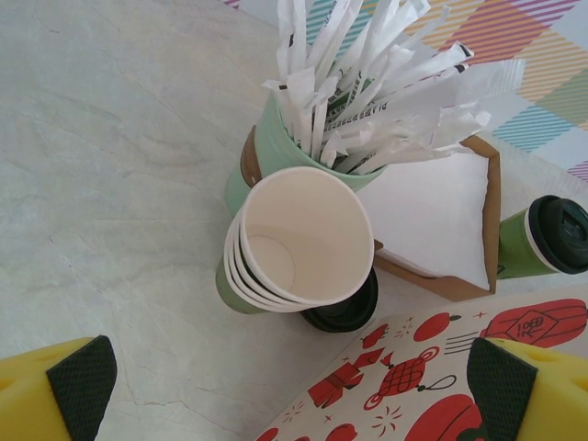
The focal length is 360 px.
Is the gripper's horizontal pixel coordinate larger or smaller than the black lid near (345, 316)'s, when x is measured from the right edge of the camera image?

Larger.

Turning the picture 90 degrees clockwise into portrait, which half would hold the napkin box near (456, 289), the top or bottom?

Bottom.

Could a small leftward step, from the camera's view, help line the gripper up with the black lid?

No.

